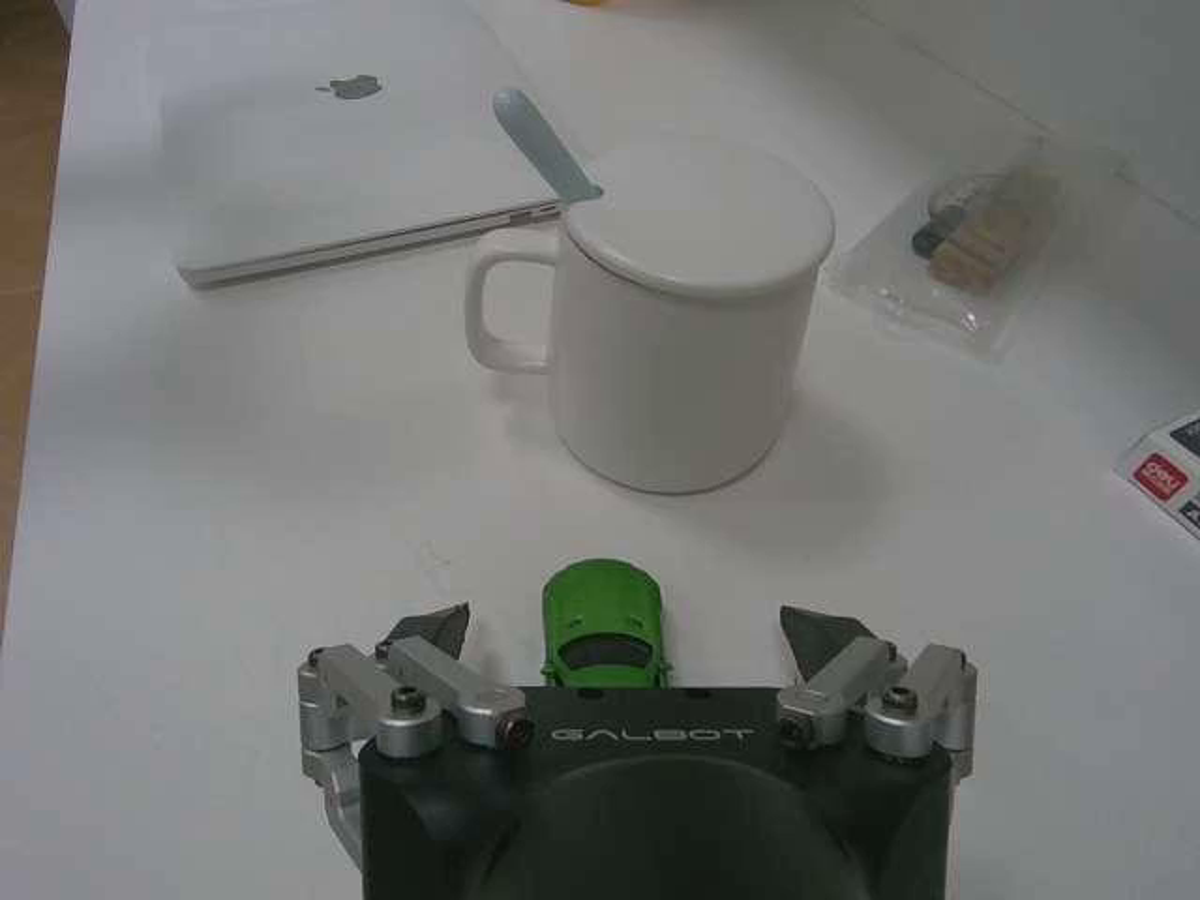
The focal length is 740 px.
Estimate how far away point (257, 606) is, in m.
0.237
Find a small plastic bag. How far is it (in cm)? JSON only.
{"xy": [966, 233], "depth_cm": 36.3}
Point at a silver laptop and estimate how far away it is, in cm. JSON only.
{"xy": [359, 141], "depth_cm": 40.5}
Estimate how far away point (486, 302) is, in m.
0.337
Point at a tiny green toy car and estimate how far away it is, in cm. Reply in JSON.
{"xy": [600, 629], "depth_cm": 21.6}
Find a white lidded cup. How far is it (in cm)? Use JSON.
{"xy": [685, 338], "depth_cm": 21.7}
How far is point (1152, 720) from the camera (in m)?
0.224
